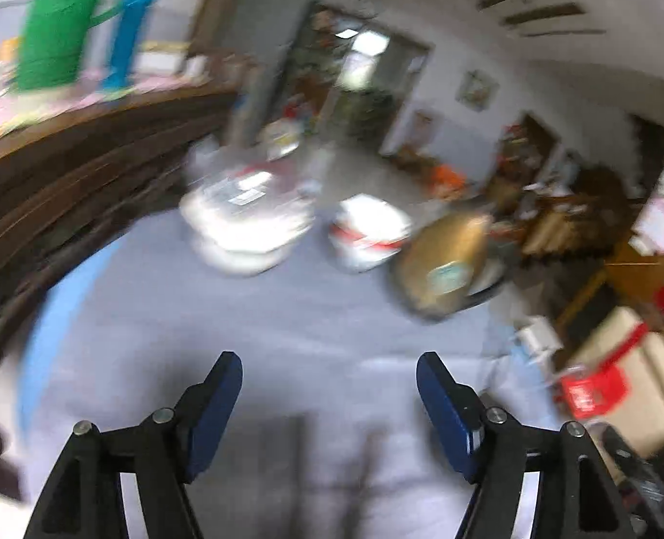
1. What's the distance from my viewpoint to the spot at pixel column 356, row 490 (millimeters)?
247 millimeters
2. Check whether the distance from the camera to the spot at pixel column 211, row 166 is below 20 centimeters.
no
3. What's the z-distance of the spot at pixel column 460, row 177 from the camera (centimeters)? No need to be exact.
399 centimeters
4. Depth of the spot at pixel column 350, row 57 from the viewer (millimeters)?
3631 millimeters
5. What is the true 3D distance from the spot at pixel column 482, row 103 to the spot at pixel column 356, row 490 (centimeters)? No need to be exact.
510 centimeters
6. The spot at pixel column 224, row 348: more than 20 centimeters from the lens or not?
yes
